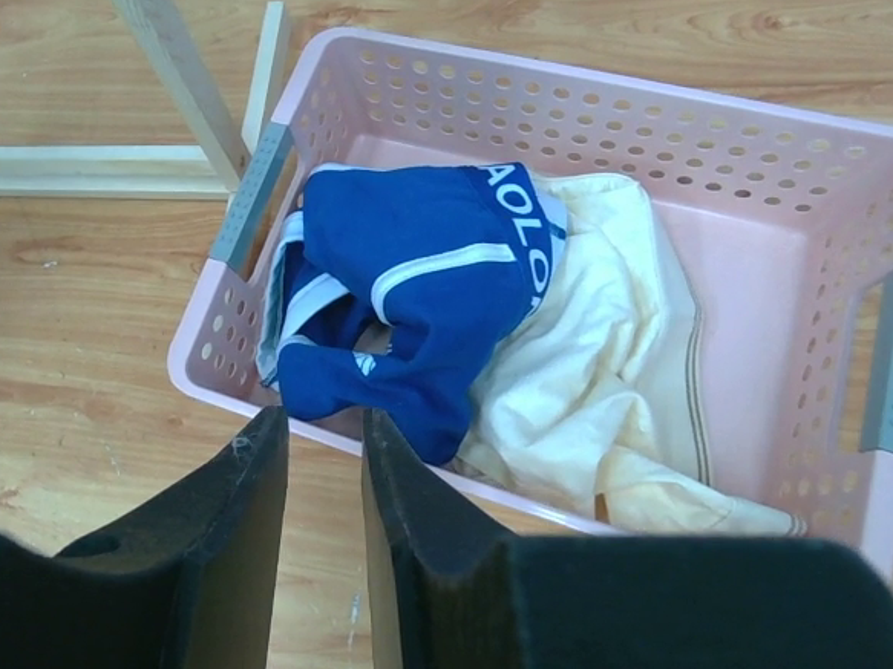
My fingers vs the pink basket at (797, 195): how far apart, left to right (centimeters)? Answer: 23.3 centimetres right.
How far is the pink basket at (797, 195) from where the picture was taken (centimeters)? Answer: ~33.3 centimetres.
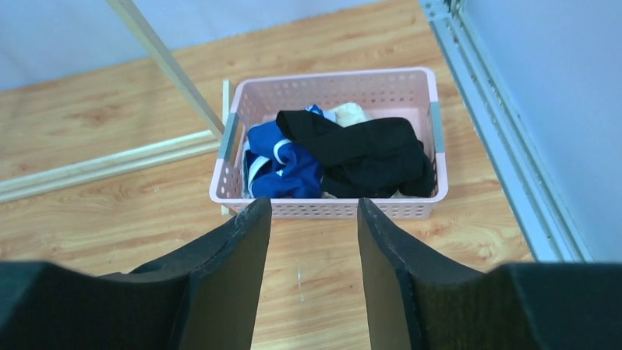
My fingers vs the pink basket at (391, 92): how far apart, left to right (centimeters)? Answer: 10.4 centimetres right.
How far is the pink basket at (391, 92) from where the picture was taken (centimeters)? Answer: ~51.6 centimetres.
